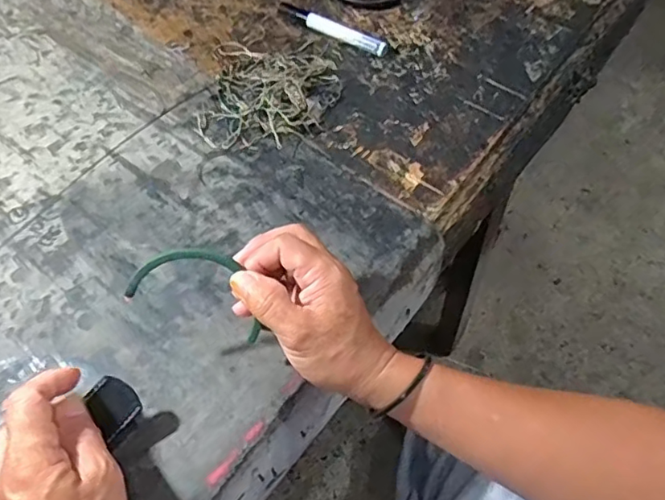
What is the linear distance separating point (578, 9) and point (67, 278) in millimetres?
607

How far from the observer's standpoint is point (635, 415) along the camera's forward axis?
1.137 ft

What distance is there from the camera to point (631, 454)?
1.097 ft

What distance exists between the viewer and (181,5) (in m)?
0.650

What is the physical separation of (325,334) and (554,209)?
1.260 metres

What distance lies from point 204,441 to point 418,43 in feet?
1.509

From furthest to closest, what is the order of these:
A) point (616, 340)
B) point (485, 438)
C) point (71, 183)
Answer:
point (616, 340)
point (71, 183)
point (485, 438)

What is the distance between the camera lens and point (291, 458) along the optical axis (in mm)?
436

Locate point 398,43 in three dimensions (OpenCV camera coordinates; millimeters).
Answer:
(72, -226, 619)

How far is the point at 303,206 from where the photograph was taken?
495 mm

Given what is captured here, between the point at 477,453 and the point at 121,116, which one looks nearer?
the point at 477,453

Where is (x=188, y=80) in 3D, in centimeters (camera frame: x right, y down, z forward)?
(-14.6, -17.3, 57.9)

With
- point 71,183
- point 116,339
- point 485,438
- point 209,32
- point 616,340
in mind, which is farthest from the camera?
point 616,340

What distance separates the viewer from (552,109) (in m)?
0.627

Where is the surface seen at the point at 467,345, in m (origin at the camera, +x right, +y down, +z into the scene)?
(0.296, 0.210, 1.242)

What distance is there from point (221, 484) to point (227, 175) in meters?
0.261

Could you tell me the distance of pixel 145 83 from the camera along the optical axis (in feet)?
1.889

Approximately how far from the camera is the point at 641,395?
3.947ft

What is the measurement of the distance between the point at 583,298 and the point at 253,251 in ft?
3.762

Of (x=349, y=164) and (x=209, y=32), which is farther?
(x=209, y=32)

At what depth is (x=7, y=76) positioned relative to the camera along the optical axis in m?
0.578

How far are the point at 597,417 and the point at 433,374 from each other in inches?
4.02

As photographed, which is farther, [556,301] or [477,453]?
[556,301]
